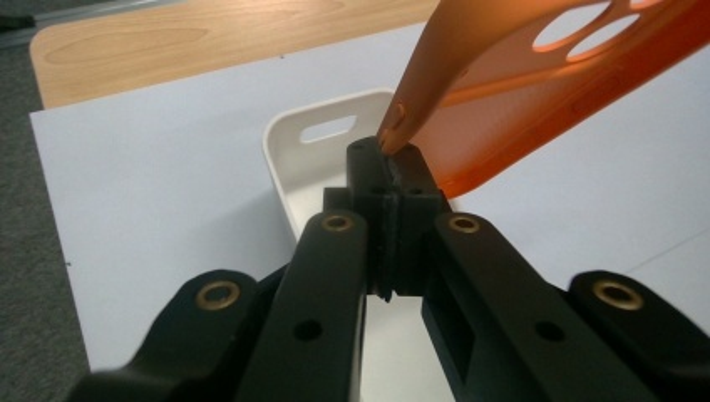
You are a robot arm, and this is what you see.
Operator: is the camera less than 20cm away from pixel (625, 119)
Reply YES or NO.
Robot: NO
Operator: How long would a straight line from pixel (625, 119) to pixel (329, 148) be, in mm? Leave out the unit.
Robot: 323
